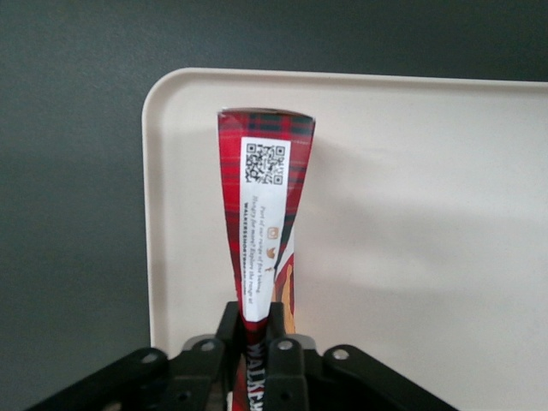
The range from the camera to the red cookie box at <261, 209> is 12.6 centimetres.
The range from the camera to point <443, 80> is 22.1 centimetres.
The range from the camera to point <414, 79> is 22.1 centimetres.
The range from the camera to point <98, 296> is 25.5 centimetres.
